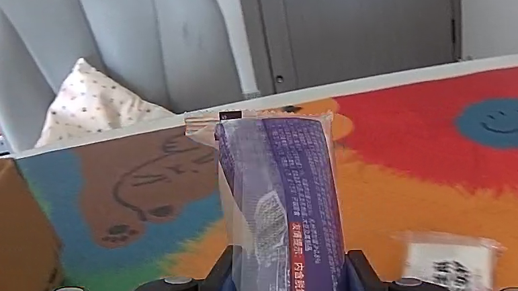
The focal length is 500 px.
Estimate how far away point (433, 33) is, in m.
1.992
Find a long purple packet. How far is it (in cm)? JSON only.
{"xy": [276, 160], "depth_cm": 15.1}
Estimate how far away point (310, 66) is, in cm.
202.0
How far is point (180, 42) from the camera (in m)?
0.919
